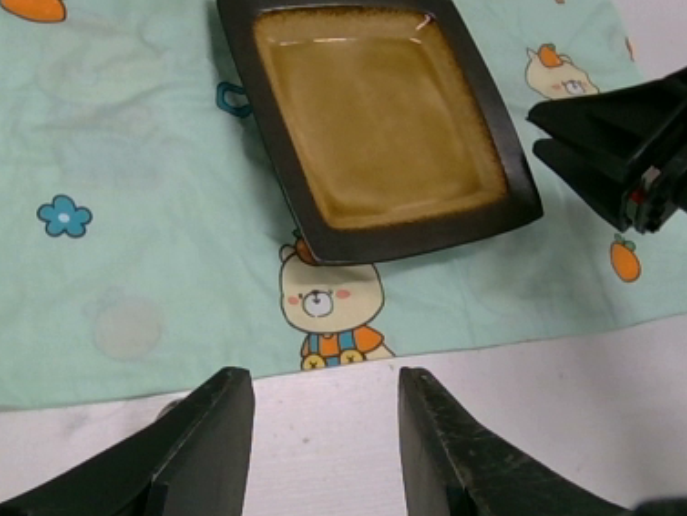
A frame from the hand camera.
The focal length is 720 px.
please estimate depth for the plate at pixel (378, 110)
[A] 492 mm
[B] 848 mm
[A] 492 mm
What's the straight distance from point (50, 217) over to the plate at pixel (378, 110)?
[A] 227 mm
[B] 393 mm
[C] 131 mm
[A] 227 mm
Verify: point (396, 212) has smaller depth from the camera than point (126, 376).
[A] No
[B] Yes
[A] No
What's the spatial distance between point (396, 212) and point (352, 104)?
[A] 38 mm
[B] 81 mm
[B] 81 mm
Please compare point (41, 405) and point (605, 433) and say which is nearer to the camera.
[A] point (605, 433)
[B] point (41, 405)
[B] point (41, 405)
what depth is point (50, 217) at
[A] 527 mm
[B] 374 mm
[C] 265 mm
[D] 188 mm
[B] 374 mm
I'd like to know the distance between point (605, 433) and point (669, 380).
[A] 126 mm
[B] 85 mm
[B] 85 mm
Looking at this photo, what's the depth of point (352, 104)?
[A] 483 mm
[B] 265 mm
[A] 483 mm
